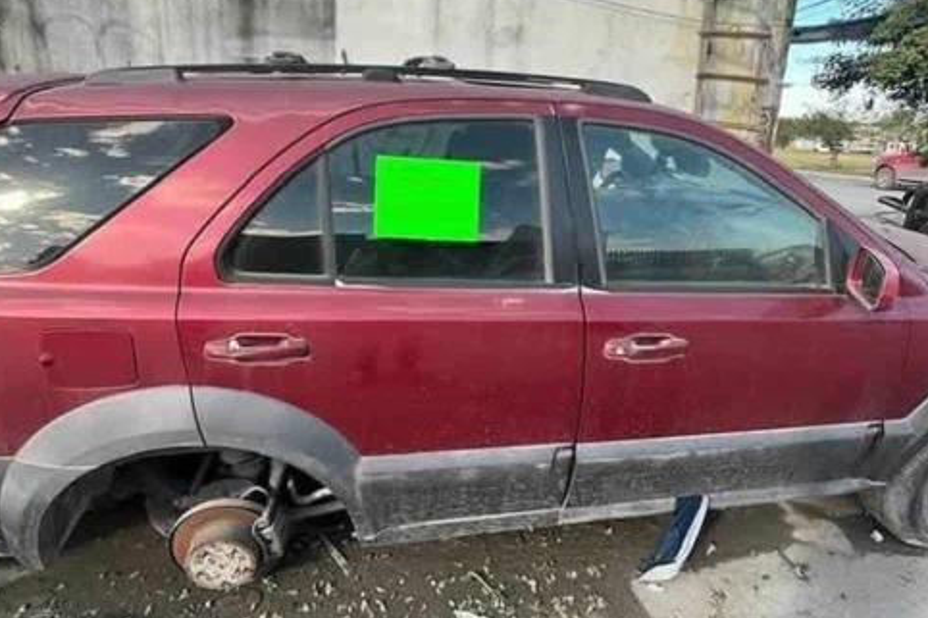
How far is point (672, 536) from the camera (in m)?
2.33
